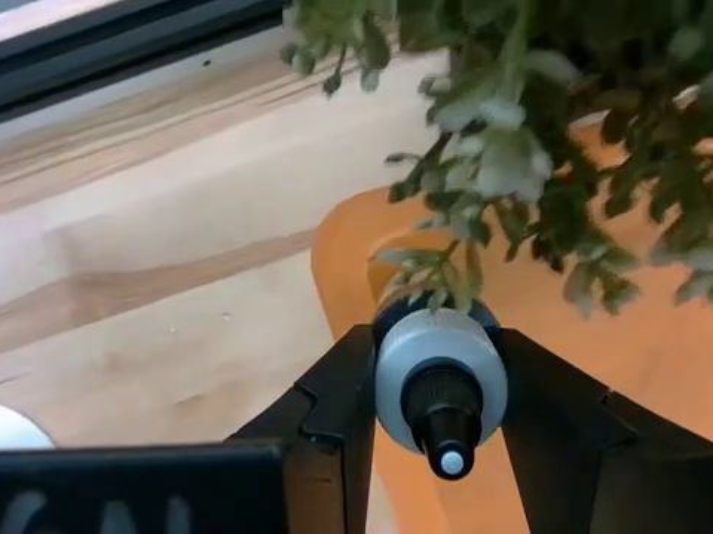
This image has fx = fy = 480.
Seen from the camera, the point at (x=291, y=208) lies at a depth of 8.3 inches.
The camera is separated from the point at (x=297, y=254) by 8.3 inches.
Out of the point at (x=25, y=153) and the point at (x=461, y=337), closest to the camera is the point at (x=461, y=337).
Relative to the camera, the point at (x=153, y=175) sits at a depth of 8.6 inches.
